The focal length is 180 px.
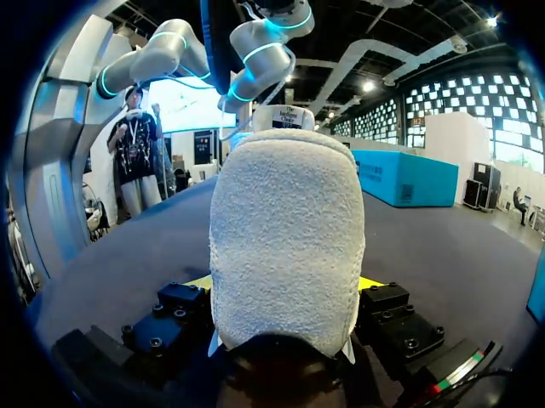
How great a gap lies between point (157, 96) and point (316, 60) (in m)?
5.845

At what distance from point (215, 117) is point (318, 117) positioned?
6641 millimetres

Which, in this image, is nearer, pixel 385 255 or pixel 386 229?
pixel 385 255

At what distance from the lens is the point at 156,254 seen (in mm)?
190

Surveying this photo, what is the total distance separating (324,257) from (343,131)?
8237 millimetres

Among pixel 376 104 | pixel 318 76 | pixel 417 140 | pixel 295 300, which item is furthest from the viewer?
pixel 376 104

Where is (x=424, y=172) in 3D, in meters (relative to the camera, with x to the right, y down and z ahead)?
(0.376, -0.099, 0.366)

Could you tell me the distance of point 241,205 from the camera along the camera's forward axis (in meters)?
0.067

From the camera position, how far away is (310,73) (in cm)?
541.3

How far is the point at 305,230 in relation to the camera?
65 millimetres

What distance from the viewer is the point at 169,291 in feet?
0.222

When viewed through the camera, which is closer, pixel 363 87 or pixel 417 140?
pixel 417 140

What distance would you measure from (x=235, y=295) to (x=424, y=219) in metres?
0.414

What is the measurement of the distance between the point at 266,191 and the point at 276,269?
0.094 ft

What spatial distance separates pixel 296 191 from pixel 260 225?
0.018 metres

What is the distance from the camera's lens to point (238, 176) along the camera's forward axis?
0.068 meters

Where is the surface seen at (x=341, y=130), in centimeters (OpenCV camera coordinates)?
(250.2, -347.6, 709.6)

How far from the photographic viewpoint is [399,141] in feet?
17.925

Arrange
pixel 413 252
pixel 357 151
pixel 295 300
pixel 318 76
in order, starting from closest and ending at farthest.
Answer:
pixel 295 300 < pixel 413 252 < pixel 357 151 < pixel 318 76

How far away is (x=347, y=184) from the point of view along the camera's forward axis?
0.067m

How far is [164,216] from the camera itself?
32.6cm

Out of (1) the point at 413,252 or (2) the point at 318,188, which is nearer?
(2) the point at 318,188

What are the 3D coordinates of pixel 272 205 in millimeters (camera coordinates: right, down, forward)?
(-4, -1, 66)
